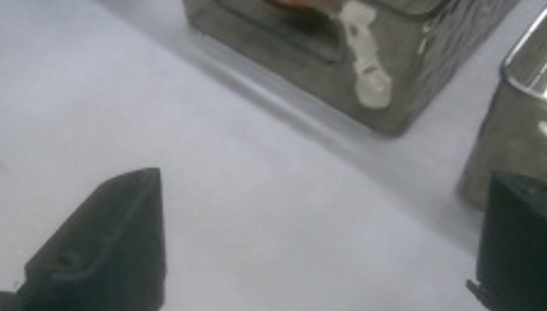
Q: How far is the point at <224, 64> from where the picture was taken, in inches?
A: around 11.9 inches
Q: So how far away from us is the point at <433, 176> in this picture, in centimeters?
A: around 25.1 centimeters
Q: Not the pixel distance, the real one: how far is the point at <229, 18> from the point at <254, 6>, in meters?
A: around 0.016 meters
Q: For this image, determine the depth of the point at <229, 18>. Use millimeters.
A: around 285 millimeters
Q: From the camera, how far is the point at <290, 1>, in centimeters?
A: around 28.5 centimeters
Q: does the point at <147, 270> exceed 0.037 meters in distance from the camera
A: yes
